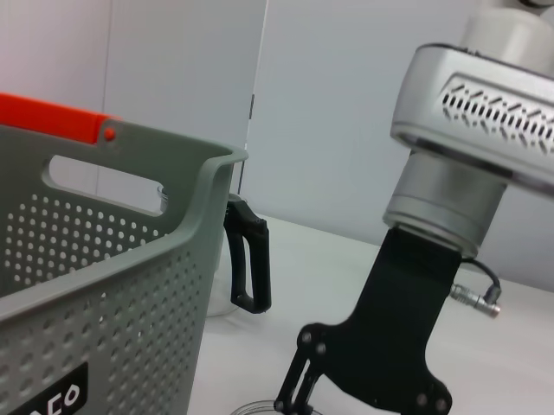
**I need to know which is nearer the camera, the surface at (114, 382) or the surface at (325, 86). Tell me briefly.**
The surface at (114, 382) is in front.

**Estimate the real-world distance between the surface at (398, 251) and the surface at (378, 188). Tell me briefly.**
My estimate is 0.583 metres.

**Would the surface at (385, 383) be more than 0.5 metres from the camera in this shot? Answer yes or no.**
no

